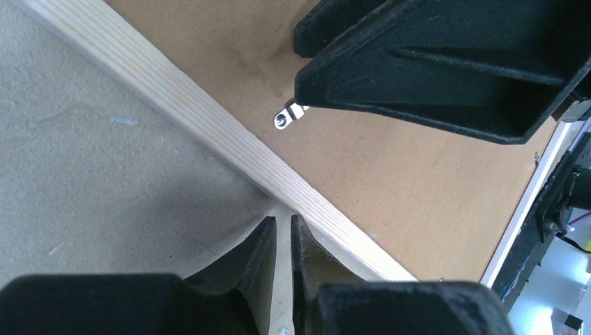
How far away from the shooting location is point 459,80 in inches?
3.87

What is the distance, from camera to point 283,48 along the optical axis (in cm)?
13.2

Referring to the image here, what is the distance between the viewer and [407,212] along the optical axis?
0.713 ft

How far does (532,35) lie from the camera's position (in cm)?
8.6

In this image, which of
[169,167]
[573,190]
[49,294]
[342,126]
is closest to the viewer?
[49,294]

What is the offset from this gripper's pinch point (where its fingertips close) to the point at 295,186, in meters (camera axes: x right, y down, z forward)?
(0.005, -0.017, 0.003)

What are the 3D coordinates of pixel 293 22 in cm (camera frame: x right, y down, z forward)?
(-0.3, -6.5, 13.2)

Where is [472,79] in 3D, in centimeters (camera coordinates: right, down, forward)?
(5.7, -3.0, 9.8)

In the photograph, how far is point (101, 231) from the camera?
0.377 feet

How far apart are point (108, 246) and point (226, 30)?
9.7 cm

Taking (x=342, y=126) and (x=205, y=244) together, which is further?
(x=342, y=126)

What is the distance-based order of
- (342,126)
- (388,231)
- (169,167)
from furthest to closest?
(388,231) > (342,126) > (169,167)

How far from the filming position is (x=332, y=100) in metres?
0.106

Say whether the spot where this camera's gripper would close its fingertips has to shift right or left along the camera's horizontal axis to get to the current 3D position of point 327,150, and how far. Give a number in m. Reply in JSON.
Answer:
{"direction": "right", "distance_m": 0.022}

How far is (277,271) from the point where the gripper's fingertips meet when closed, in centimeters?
3.9

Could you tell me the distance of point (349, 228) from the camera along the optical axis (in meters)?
0.182

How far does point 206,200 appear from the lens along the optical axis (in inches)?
5.39

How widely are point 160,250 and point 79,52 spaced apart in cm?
8.1

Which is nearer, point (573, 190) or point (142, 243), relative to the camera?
point (142, 243)

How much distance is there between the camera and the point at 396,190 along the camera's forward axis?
8.04 inches

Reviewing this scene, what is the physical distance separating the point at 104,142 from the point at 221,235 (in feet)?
0.212

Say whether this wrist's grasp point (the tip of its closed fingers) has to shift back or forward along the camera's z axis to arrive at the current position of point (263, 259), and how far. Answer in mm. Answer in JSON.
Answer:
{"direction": "back", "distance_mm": 57}

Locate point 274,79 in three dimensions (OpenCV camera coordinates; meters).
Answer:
(-0.011, -0.040, 0.133)

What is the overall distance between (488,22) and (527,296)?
0.545 metres

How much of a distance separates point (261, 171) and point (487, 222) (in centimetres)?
28.2

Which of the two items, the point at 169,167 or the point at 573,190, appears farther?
the point at 573,190

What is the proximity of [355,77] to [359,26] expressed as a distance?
0.015 meters
